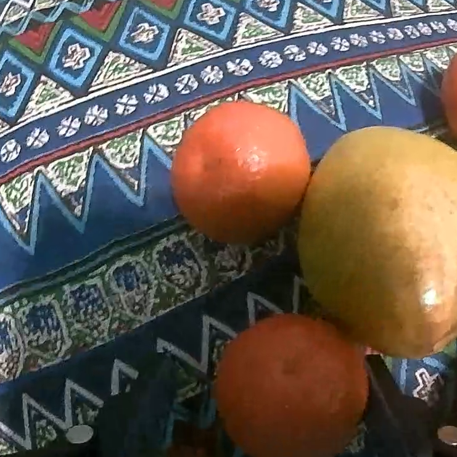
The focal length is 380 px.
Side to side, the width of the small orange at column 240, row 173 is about 0.04 metres.
